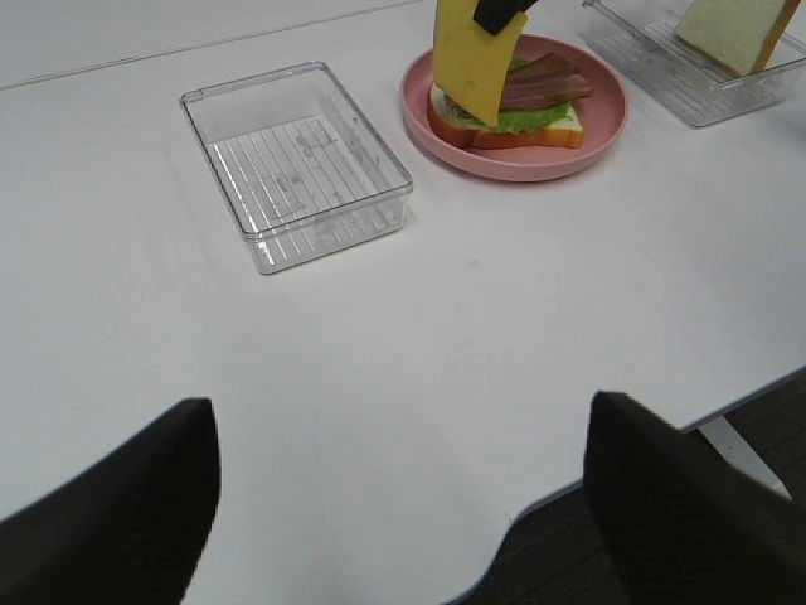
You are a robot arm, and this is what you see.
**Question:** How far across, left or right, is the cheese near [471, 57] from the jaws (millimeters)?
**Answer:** 63 mm to the right.

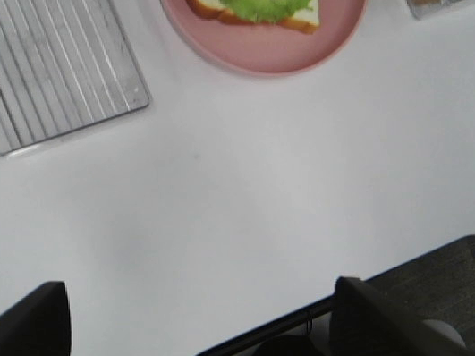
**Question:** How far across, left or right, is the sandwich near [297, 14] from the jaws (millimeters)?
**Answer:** 97 mm to the right.

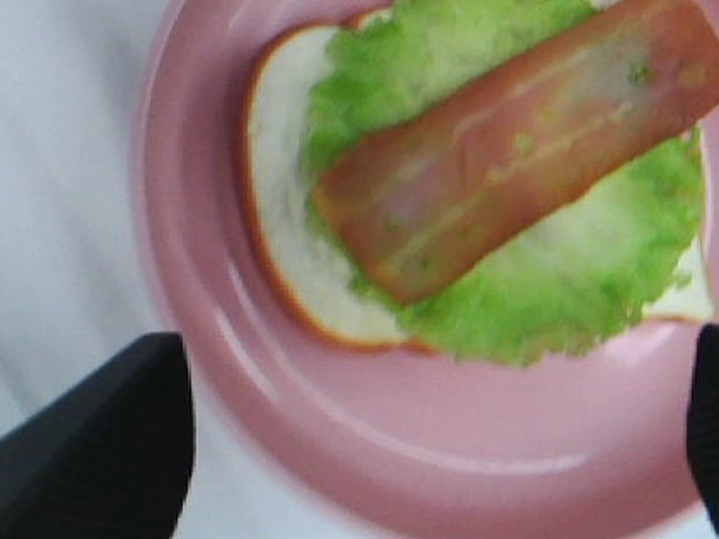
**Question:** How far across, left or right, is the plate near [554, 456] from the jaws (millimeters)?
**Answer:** 36 mm to the right.

